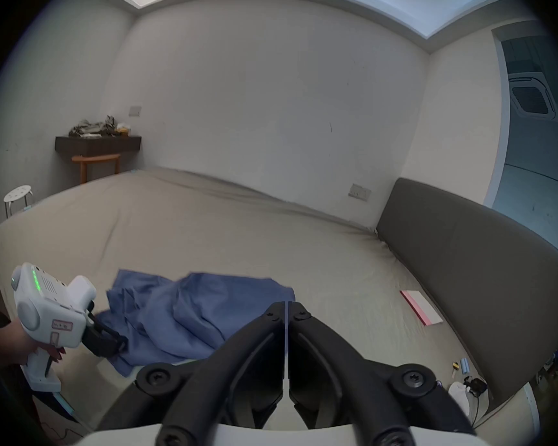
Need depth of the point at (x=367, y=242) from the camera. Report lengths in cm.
109.3 centimeters
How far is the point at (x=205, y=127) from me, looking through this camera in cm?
124.8 centimeters
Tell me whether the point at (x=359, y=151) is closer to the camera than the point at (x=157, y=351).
No
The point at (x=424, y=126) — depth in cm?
98.7 centimeters
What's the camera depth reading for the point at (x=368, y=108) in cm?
110.6 centimeters
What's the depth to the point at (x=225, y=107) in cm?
118.8 centimeters
